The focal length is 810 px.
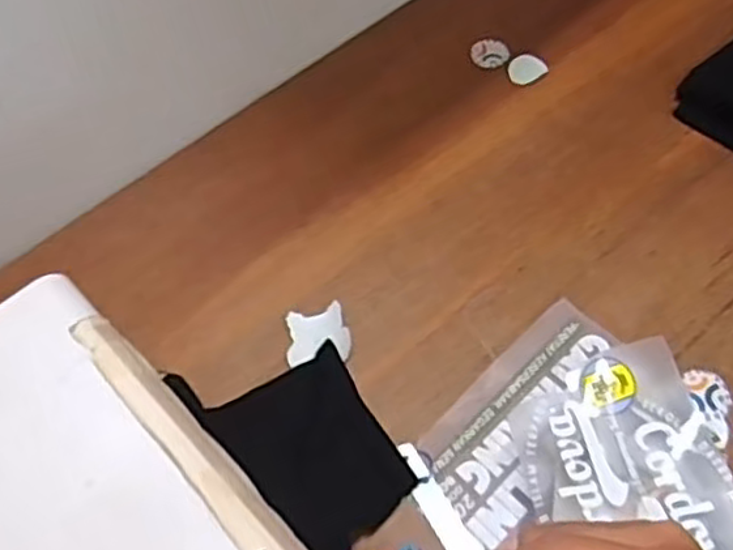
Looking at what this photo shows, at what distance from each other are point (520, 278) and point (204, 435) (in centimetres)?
40.9

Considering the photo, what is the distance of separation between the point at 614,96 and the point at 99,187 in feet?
2.256

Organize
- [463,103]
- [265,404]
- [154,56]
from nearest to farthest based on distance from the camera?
[265,404] < [154,56] < [463,103]

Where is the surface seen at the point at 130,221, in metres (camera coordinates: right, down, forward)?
(-0.297, -0.069, 1.028)

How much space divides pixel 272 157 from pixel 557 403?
512 millimetres

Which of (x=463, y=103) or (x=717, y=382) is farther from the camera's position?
(x=463, y=103)

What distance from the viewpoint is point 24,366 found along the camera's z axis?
70.4cm

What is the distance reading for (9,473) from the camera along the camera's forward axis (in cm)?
66.6

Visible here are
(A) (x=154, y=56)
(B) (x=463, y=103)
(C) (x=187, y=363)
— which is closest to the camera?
(C) (x=187, y=363)

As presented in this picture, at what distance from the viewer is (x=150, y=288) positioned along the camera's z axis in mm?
958

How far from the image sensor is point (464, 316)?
90.3cm

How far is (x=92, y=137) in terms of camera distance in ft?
3.265

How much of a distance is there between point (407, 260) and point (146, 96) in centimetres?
39.4

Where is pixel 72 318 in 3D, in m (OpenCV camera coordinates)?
(-0.260, 0.037, 0.731)

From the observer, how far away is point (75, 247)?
100.1cm

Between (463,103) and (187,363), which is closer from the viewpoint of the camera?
(187,363)

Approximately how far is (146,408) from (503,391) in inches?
14.33

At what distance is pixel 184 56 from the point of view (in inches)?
40.11

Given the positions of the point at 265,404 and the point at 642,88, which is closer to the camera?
the point at 265,404

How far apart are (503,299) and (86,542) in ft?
1.599

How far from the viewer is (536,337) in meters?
0.880

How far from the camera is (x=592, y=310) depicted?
0.900m

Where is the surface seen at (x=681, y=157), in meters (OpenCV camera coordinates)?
(0.399, -0.149, 0.997)
